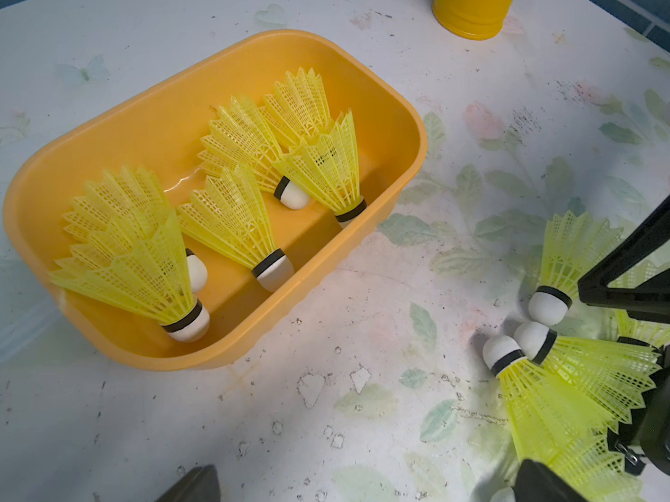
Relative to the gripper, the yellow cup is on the right.
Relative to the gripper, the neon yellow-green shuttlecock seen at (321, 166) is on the left.
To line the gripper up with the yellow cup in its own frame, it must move 19.0 centimetres up.
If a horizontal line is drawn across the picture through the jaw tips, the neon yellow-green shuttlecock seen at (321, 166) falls above it.
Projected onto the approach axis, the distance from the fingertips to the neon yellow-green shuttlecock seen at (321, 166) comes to 17.2 centimetres.
